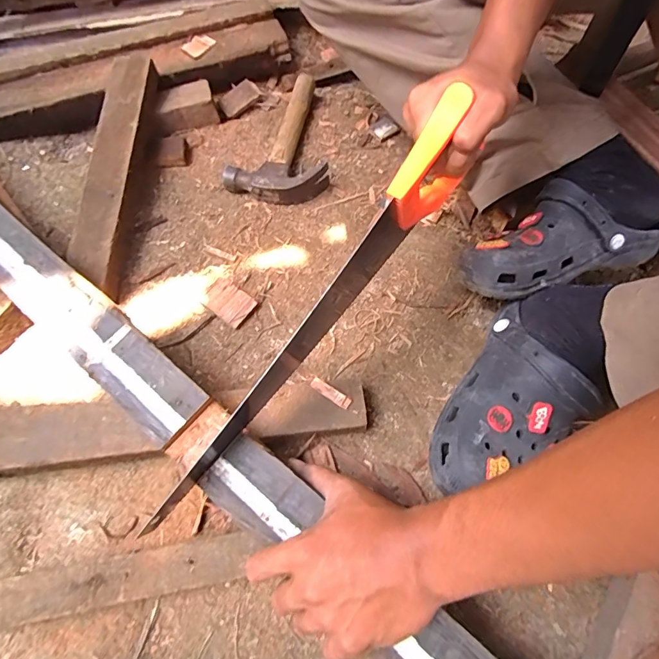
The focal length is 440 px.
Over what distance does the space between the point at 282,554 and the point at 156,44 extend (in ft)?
2.21

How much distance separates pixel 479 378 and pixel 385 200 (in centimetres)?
26.9

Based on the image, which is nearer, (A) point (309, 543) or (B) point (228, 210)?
(A) point (309, 543)

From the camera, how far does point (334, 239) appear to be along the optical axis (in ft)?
1.75

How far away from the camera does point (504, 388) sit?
0.37 metres

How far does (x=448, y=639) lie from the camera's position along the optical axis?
0.30 metres

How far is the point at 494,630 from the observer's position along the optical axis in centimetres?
36.4

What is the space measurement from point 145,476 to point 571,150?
53.0 centimetres

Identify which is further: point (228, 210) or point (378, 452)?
point (228, 210)

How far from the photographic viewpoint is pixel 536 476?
0.22 meters

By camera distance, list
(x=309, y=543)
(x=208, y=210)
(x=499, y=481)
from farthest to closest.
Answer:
(x=208, y=210) > (x=309, y=543) > (x=499, y=481)

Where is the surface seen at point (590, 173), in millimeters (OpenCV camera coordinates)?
(276, -165, 453)

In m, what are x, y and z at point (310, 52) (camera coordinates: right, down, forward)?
(-0.030, -0.461, 0.721)

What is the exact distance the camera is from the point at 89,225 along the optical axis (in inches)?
19.33

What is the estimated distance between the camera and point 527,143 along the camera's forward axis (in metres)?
0.46

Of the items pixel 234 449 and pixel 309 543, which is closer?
pixel 309 543

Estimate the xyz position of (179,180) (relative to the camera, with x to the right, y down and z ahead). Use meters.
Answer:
(-0.196, -0.196, 0.581)

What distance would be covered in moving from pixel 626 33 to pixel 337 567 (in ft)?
1.71

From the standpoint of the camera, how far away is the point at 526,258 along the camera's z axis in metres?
0.42

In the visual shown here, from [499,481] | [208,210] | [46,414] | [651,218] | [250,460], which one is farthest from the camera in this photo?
[208,210]

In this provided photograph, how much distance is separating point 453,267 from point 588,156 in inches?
7.08

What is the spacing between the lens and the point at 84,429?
1.321 ft
